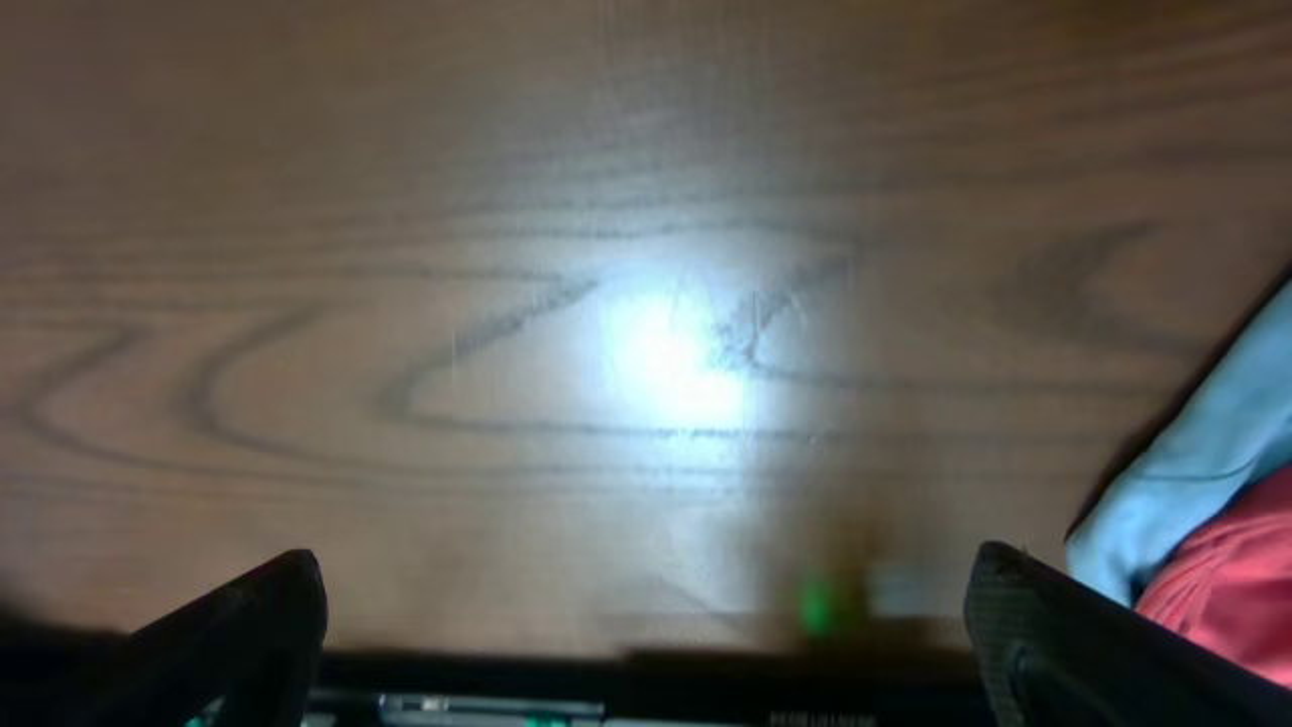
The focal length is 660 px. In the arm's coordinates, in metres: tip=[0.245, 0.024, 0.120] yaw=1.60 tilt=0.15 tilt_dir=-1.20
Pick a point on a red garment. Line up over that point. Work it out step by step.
Red garment: at (1218, 596)
Going straight down, the gripper lands at: (702, 279)
Gap right in the image ~ 0.183 m
Gap up in the image ~ -0.101 m
Image right, in the arm's axes = (cos(yaw), sin(yaw)) = (cos(1.60), sin(1.60)) = (-0.029, 1.000)
Image up, in the arm's axes = (-sin(yaw), cos(yaw)) = (-1.000, -0.029)
Move = gap right * image right + gap up * image up = 0.183 * (-0.029, 1.000) + (-0.101) * (-1.000, -0.029) = (0.096, 0.186) m
Target = tip + move = (0.245, 0.024) + (0.096, 0.186) = (0.341, 0.210) m
Distance to move = sqrt(0.096**2 + 0.186**2) = 0.209 m
Already lined up (within 0.02 m)? 0.209 >= 0.02, so no
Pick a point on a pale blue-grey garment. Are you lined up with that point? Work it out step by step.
Pale blue-grey garment: at (1222, 445)
Going straight down, the gripper lands at: (702, 279)
Gap right in the image ~ 0.160 m
Gap up in the image ~ -0.039 m
Image right, in the arm's axes = (cos(yaw), sin(yaw)) = (cos(1.60), sin(1.60)) = (-0.029, 1.000)
Image up, in the arm's axes = (-sin(yaw), cos(yaw)) = (-1.000, -0.029)
Move = gap right * image right + gap up * image up = 0.160 * (-0.029, 1.000) + (-0.039) * (-1.000, -0.029) = (0.034, 0.161) m
Target = tip + move = (0.245, 0.024) + (0.034, 0.161) = (0.279, 0.185) m
Distance to move = sqrt(0.034**2 + 0.161**2) = 0.165 m
Lined up (within 0.02 m)? 0.165 >= 0.02, so no
